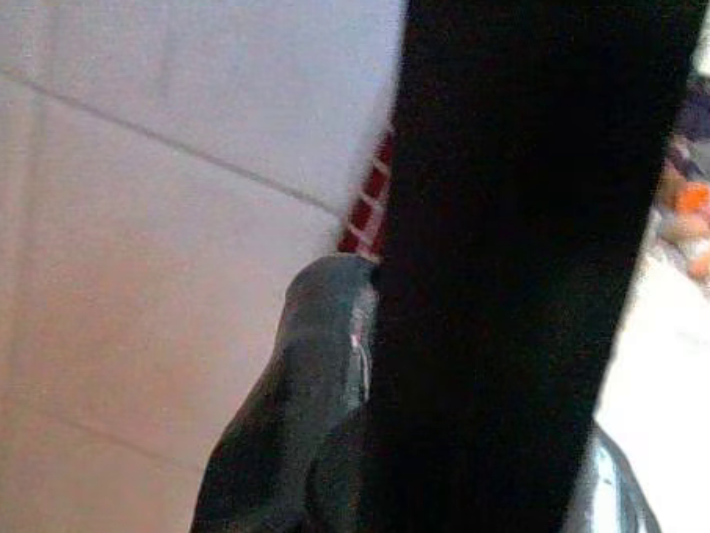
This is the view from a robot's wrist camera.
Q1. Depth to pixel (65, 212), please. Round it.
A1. 0.37 m

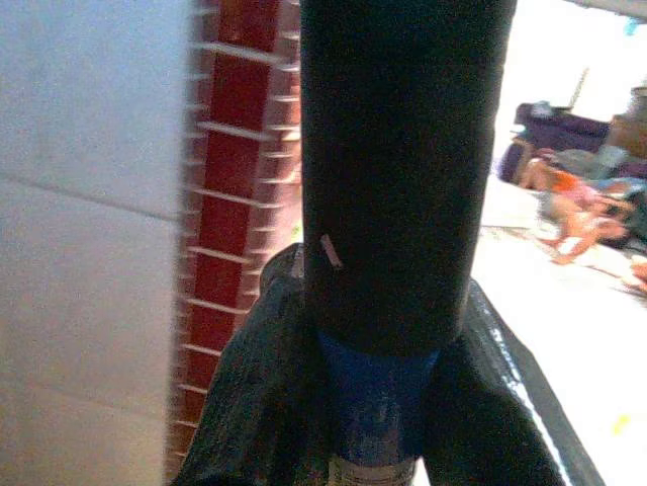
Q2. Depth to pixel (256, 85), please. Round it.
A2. 0.25 m

